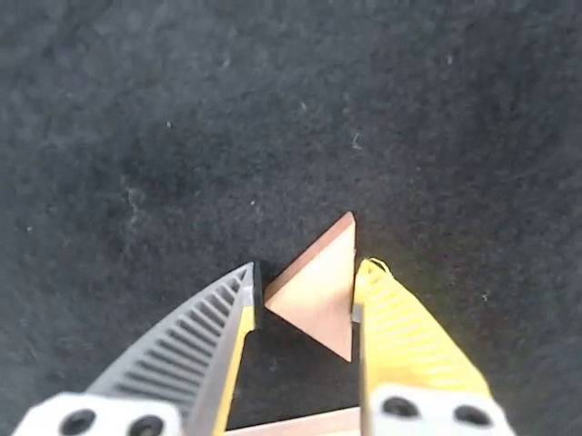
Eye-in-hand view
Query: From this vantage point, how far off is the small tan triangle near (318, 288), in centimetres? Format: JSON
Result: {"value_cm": 11.4}
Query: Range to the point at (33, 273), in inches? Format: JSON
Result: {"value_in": 4.6}
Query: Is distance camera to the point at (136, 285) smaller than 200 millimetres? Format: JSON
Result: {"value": true}
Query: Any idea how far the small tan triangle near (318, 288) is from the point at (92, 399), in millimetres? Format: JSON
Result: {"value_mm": 61}
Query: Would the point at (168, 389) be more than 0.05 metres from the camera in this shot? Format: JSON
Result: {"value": true}
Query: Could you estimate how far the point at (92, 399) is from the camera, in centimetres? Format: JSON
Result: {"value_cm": 7.3}
